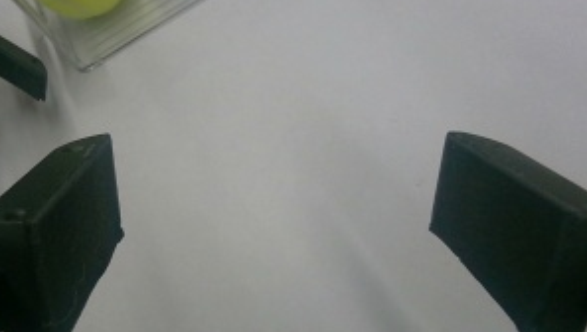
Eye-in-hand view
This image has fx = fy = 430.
### So how far away from us is pixel (419, 226) in this picture?
(1) 18.1 centimeters
(2) 30.3 centimeters
(1)

### Pixel (299, 163) further away than pixel (501, 153)?
(1) Yes
(2) No
(1)

### 20 centimeters — is pixel (38, 34) closer than that to the camera?
(1) No
(2) Yes
(1)

### Camera-to-pixel (238, 8) range?
(1) 17.1 centimeters
(2) 26.7 centimeters
(2)

### For this image, determine the depth of pixel (149, 52).
(1) 26.5 centimeters
(2) 47.4 centimeters
(3) 84.8 centimeters
(1)

### How much is the distance from pixel (528, 87) to pixel (149, 52)?
(1) 5.1 centimeters
(2) 10.4 centimeters
(3) 20.9 centimeters
(4) 2.5 centimeters
(3)

### what is distance of pixel (528, 87) to the camera
(1) 20.2 centimeters
(2) 37.4 centimeters
(1)

